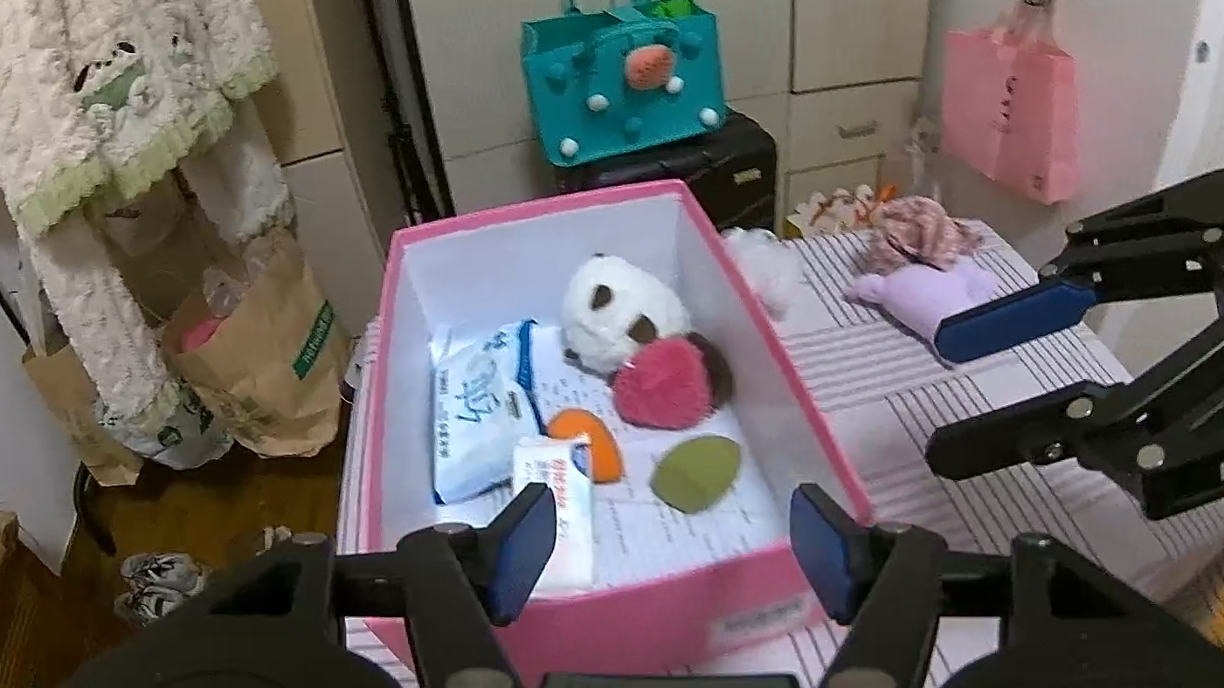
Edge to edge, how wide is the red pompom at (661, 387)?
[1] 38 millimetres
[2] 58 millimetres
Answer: 2
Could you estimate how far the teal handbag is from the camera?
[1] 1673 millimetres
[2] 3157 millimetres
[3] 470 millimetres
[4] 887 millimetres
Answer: 4
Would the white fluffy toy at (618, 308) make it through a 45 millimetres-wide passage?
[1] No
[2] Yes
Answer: 1
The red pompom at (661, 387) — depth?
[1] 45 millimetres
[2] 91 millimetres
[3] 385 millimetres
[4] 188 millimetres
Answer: 3
